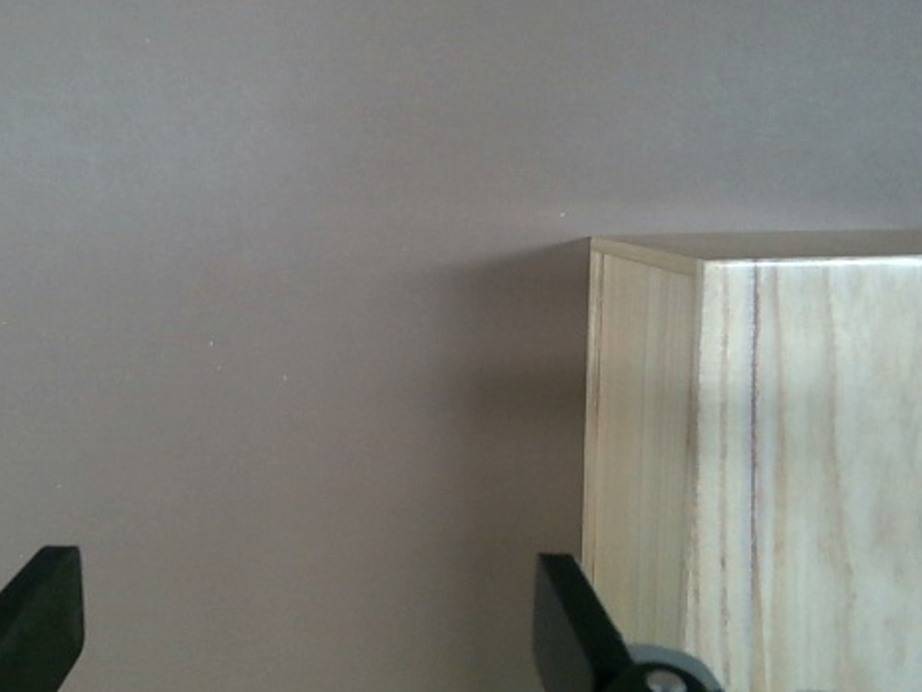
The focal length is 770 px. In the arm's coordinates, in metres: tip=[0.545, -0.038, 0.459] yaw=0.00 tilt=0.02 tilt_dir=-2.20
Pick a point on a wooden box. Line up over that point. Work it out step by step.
Wooden box: at (789, 460)
Where the gripper would land: (353, 323)
Offset right in the image: about 0.243 m
Offset up in the image: about -0.055 m
Image right, in the arm's axes = (cos(yaw), sin(yaw)) = (cos(0.00), sin(0.00)) = (1.000, 0.000)
Image up, in the arm's axes = (-sin(yaw), cos(yaw)) = (0.000, 1.000)
Move = offset right * image right + offset up * image up = 0.243 * (1.000, 0.000) + (-0.055) * (0.000, 1.000) = (0.243, -0.055) m
Target = tip + move = (0.545, -0.038) + (0.243, -0.055) = (0.788, -0.093) m
Length of the move = sqrt(0.243^2 + (-0.055)^2) = 0.249 m
Lined up already (within 0.02 m)? 0.249 >= 0.02, so no
